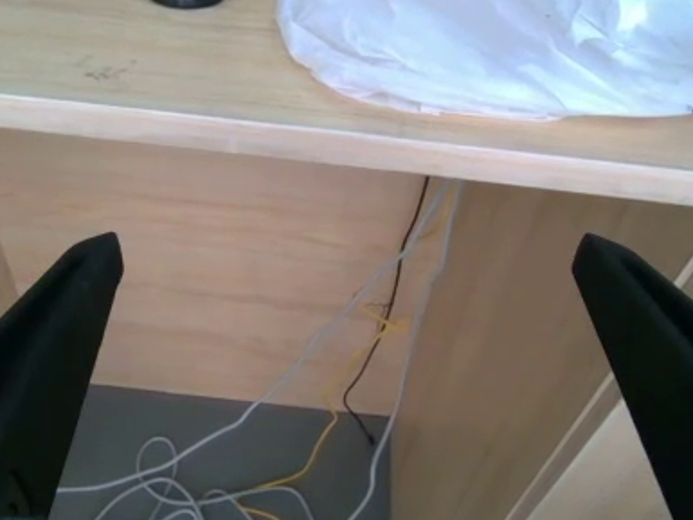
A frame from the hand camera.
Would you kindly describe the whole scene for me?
The view looks down at the edge of a light wooden surface, with a crumpled white plastic item and part of a dark object on top. Below it are wooden panels and a grey floor, where white, yellow and dark cables hang down and some lie in loose loops. Two black gripper fingers come in from the left and right sides.
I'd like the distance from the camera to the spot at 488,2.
27.7 cm
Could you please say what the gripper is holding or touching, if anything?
Nothing, as far as can be seen
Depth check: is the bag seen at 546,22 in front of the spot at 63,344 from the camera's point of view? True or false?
false
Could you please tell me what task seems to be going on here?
Unclear, possibly reaching toward the desk or cables
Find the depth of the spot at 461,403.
75.1 cm
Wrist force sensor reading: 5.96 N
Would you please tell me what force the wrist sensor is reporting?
5.96 N
